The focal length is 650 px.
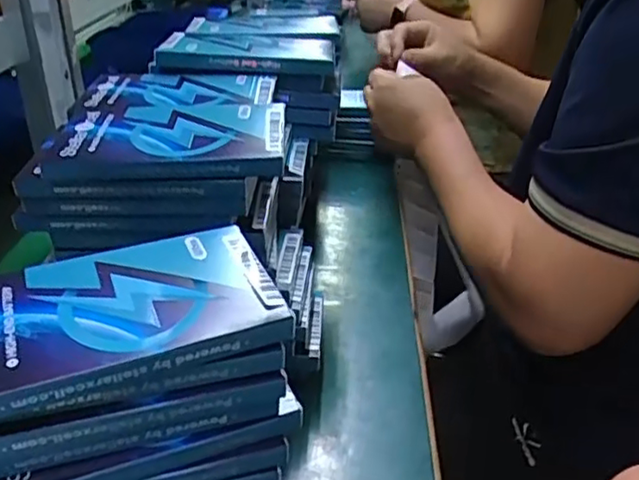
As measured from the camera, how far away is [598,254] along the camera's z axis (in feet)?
1.51

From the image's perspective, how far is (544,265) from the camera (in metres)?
0.49

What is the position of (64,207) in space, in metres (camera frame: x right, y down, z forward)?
(-0.149, -0.019, 0.374)

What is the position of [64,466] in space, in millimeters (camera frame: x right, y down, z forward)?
(-105, 93, 262)

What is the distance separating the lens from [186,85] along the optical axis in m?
0.46

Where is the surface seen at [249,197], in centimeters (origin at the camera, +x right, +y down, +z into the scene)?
(-4.0, -2.4, 36.7)

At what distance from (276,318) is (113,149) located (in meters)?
0.16

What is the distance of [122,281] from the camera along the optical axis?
0.912 ft

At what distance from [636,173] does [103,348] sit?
0.35 meters

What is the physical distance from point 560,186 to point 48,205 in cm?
33.8

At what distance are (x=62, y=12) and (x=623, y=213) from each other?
1.489 feet

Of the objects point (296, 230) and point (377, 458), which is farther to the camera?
point (296, 230)

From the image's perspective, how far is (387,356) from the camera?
491 millimetres

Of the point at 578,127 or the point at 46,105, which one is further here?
the point at 46,105

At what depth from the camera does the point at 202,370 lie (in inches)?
10.34

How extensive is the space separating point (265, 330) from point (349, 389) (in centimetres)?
20.6

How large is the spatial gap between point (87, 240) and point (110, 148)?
6.4cm

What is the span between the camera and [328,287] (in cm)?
56.7

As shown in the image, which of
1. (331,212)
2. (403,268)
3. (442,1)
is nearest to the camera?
(403,268)

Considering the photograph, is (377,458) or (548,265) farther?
(548,265)

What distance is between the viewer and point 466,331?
0.85 meters

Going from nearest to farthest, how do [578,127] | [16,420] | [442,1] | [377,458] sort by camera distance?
1. [16,420]
2. [377,458]
3. [578,127]
4. [442,1]

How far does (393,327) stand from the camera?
526 mm
